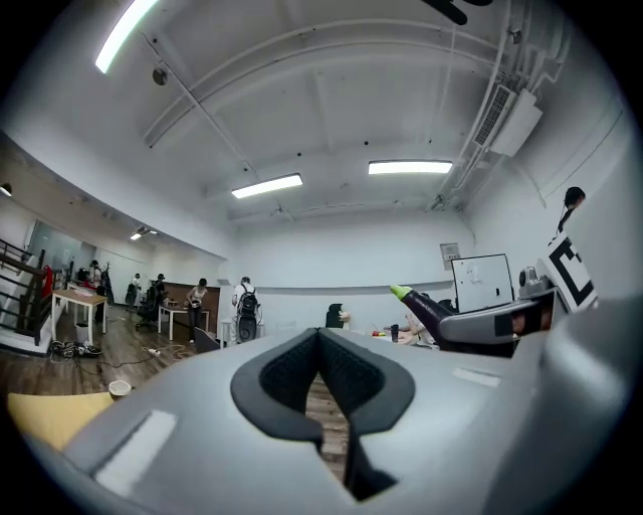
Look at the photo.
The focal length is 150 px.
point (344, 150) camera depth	214.2cm
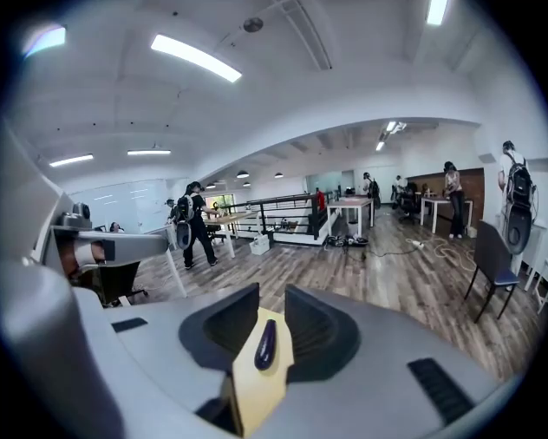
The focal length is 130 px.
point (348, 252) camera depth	203.3cm
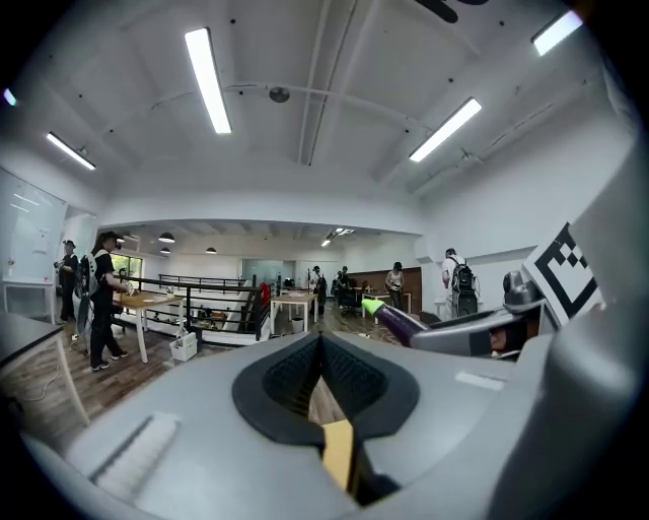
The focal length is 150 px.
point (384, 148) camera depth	237.7cm
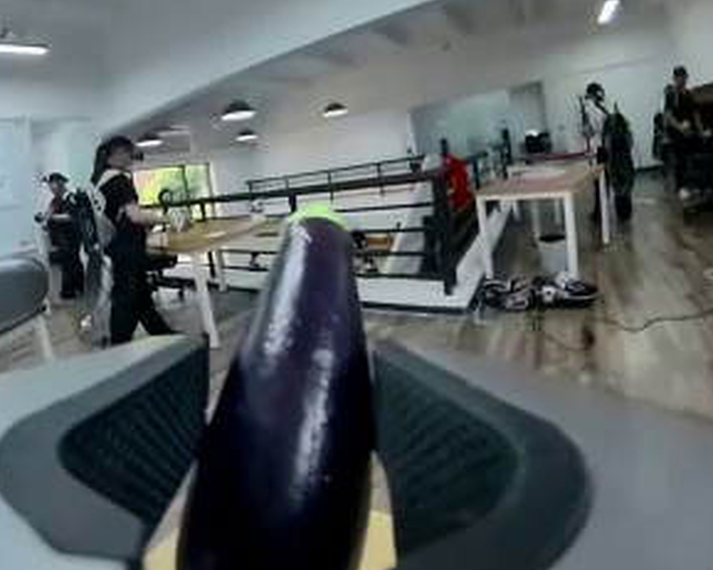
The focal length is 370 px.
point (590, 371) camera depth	181.5cm
